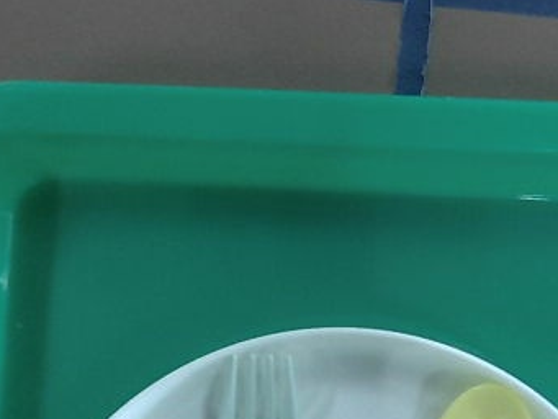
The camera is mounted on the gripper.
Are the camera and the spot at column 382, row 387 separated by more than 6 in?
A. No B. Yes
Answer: B
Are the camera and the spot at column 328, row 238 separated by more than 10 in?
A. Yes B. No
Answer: B
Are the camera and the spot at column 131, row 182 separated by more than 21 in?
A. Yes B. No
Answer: B
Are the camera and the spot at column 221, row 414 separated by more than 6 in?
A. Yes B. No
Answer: A
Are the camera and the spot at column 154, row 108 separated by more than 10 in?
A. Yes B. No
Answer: B
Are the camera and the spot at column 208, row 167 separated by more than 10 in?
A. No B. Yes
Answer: A
